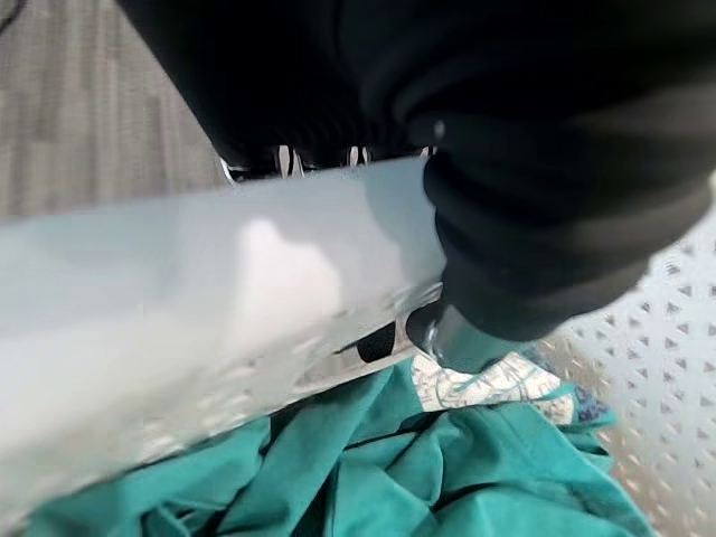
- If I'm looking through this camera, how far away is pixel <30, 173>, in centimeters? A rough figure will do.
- 54cm
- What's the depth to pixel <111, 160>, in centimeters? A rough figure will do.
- 61cm
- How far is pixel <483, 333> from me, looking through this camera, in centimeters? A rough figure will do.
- 9cm
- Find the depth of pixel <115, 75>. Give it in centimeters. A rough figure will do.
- 65cm
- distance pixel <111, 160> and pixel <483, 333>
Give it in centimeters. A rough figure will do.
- 75cm
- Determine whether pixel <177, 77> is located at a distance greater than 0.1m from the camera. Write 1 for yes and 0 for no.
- 0
